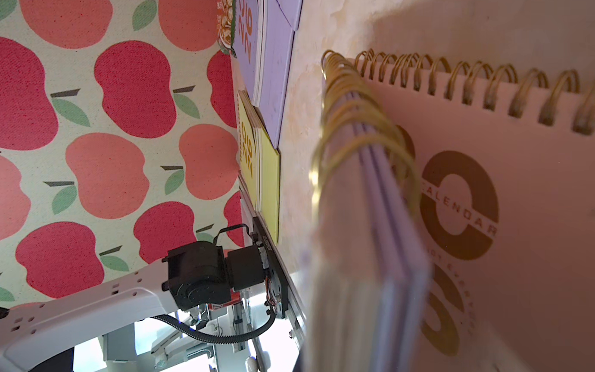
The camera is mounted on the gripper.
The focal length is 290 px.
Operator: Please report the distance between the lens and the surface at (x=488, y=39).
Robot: 0.087 metres.
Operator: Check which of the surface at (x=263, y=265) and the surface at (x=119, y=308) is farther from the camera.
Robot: The surface at (x=263, y=265).
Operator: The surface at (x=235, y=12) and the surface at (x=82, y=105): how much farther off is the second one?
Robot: 0.185 metres.
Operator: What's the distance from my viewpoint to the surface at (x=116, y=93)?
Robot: 0.652 metres.
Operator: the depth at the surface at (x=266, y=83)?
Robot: 0.365 metres.
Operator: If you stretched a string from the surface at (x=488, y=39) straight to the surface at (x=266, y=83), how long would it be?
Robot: 0.304 metres.
